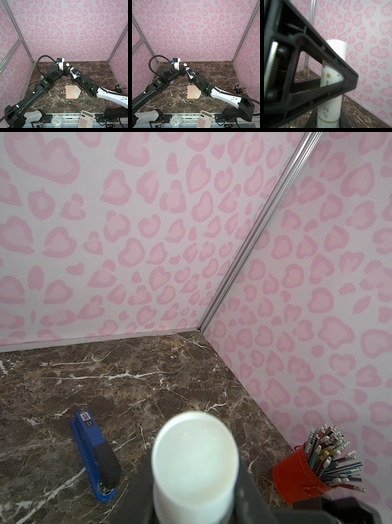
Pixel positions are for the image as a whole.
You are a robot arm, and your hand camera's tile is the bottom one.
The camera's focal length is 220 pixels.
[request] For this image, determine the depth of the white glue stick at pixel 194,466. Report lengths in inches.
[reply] Approximately 2.4 inches
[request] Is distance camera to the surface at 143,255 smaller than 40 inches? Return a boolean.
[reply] True
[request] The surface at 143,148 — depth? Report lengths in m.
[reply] Approximately 0.425 metres
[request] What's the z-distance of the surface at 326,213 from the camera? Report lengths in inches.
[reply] Approximately 24.7 inches
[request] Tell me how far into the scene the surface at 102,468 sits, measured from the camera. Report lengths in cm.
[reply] Approximately 34.9 centimetres
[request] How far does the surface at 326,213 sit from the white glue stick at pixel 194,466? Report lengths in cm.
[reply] Approximately 75.5 centimetres
